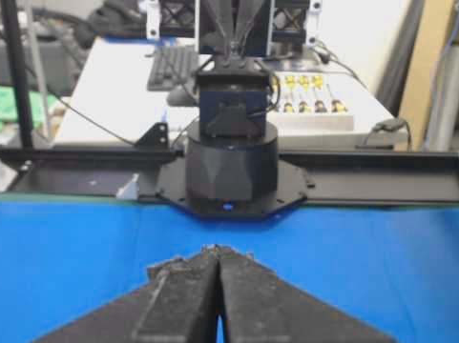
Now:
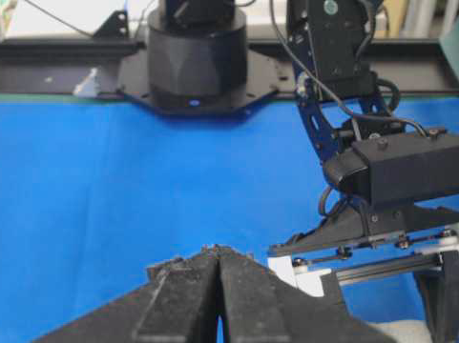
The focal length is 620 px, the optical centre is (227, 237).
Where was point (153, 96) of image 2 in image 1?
[189, 200]
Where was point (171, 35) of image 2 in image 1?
[208, 145]
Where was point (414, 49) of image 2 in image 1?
[435, 161]
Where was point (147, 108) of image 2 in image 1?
[183, 210]
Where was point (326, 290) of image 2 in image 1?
out of view
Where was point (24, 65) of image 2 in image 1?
[71, 169]
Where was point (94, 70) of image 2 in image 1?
[136, 176]
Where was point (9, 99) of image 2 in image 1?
[56, 199]
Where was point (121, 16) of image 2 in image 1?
[162, 127]
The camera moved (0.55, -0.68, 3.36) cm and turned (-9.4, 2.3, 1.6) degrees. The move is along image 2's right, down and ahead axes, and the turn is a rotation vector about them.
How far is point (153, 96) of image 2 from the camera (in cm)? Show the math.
Match in image 1: (189, 200)
Lens distortion: small
Without the rotation = (189, 200) rotated by (9.4, -2.3, -1.6) degrees = (160, 97)
Disparity in x = 160 - 153 = 7 px, too small to triangulate
Depth ≈ 75.4 cm
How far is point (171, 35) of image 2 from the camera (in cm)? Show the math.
Match in image 1: (208, 145)
Lens distortion: small
Without the rotation = (208, 145) rotated by (9.4, -2.3, -1.6) degrees = (178, 38)
Disparity in x = 178 - 171 = 7 px, too small to triangulate
Depth ≈ 71.7 cm
